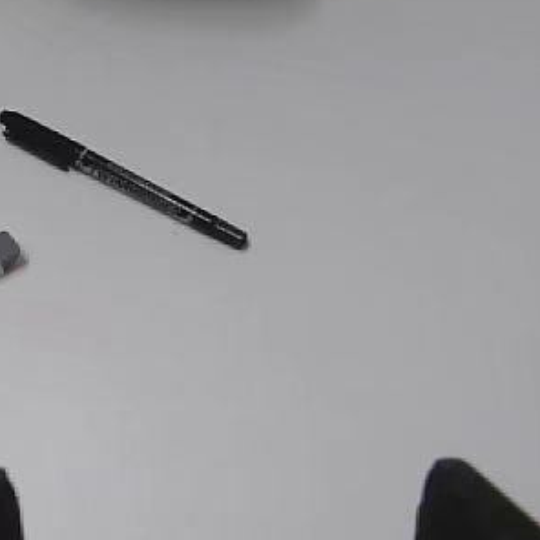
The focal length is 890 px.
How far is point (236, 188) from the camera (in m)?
0.427
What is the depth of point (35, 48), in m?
0.470
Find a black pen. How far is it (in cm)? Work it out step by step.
Pixel: (28, 134)
Endpoints: (0, 121), (246, 244)
Apparent size = sqrt((246 - 0)^2 + (244 - 121)^2) = 275 px
True size ≈ 13.7 cm
Depth = focal length * true size / apparent size = 890 * 13.7 / 275 = 44.3 cm
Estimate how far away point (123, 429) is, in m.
0.367
